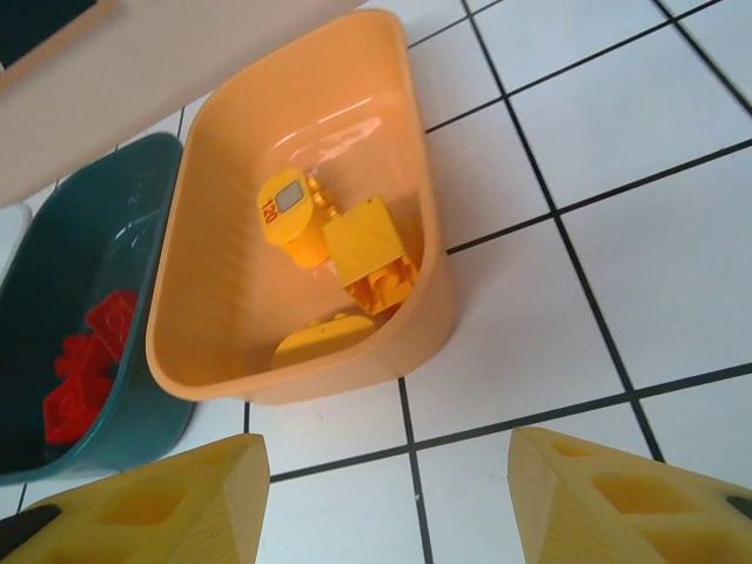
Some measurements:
what sideways direction should the orange tray at (178, 295) move in to be centred in the image horizontally?
[a] right
[b] left
Answer: [a] right
Which way must the square yellow block at (370, 241) move to reach the orange tray at (178, 295), left or right?
[a] left
[b] right
Answer: [a] left
